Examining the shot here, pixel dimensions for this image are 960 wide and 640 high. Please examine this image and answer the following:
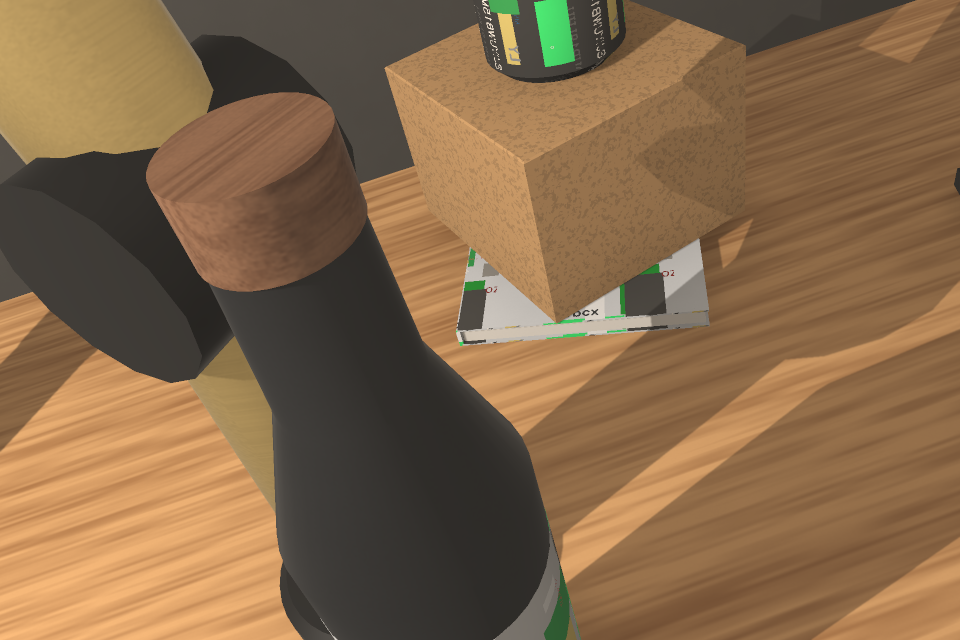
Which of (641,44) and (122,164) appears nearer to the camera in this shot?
(122,164)

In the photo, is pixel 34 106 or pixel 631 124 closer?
pixel 34 106

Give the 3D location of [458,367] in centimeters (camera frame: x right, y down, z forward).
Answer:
(-1.0, 2.3, 41.2)

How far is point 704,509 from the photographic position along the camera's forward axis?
1.078 ft

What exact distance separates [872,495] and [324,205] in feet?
0.886

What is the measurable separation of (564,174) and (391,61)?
0.320 meters

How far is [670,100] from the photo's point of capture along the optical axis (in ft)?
1.203

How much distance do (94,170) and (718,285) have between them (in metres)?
0.315

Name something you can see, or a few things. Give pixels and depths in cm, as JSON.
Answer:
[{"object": "box", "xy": [580, 155], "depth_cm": 35.6}]

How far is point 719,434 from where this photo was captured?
0.352 metres

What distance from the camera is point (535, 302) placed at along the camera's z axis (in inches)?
16.30

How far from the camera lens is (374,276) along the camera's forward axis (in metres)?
0.142

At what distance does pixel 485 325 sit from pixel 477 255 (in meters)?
0.056

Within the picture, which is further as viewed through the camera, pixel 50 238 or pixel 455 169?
pixel 455 169

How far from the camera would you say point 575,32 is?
36.3 centimetres

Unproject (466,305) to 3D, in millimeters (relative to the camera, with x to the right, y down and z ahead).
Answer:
(-7, -7, 428)

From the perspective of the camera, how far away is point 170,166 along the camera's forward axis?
0.423ft

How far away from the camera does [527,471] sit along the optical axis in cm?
18.6
